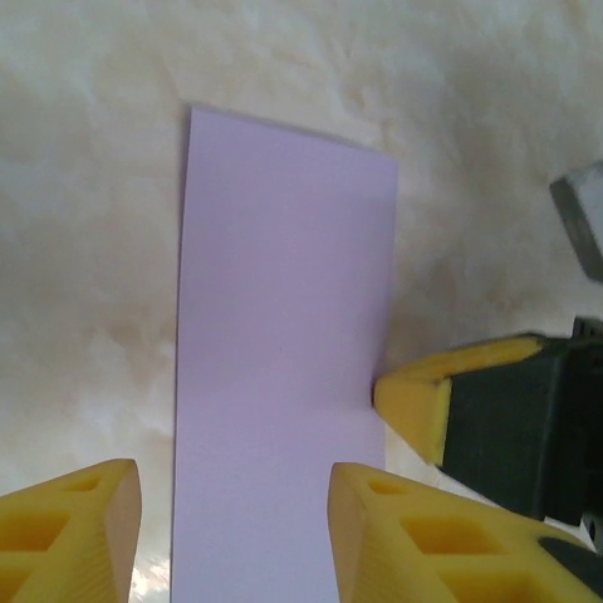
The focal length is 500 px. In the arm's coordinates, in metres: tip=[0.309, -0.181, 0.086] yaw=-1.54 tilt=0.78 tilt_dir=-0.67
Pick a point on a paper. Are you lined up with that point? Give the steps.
Paper: at (290, 210)
Spot straight below the gripper: (113, 438)
Offset right in the image ≈ 0.067 m
Offset up in the image ≈ 0.082 m
Image right, in the arm's axes = (cos(yaw), sin(yaw)) = (cos(-1.54), sin(-1.54)) = (0.031, -1.000)
Image up, in the arm's axes = (-sin(yaw), cos(yaw)) = (1.000, 0.031)
Move = offset right × image right + offset up × image up = 0.067 × (0.031, -1.000) + 0.082 × (1.000, 0.031) = (0.084, -0.064) m
Goal = tip + move = (0.309, -0.181) + (0.084, -0.064) = (0.393, -0.245) m
Distance to move = √(0.084² + (-0.064)²) = 0.106 m
Lined up (within 0.02 m)? 0.106 ≥ 0.02, so no
